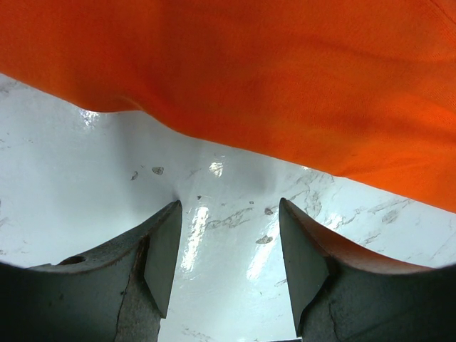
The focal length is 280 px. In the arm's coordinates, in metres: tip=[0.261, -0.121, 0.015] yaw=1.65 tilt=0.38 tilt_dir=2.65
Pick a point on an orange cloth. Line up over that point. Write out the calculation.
Orange cloth: at (339, 88)
Where the gripper would land: (226, 198)
Error right in the picture: about 0.051 m
Error up in the picture: about 0.059 m
Picture right, in the arm's axes = (cos(yaw), sin(yaw)) = (cos(1.65), sin(1.65)) = (-0.079, 0.997)
Picture up, in the arm's axes = (-sin(yaw), cos(yaw)) = (-0.997, -0.079)
Move = error right * picture right + error up * picture up = 0.051 * (-0.079, 0.997) + 0.059 * (-0.997, -0.079) = (-0.063, 0.046) m
Target = tip + move = (0.261, -0.121) + (-0.063, 0.046) = (0.198, -0.075) m
Length of the move = sqrt((-0.063)^2 + 0.046^2) = 0.078 m
Lined up before the move (within 0.02 m)? 0.078 >= 0.02, so no
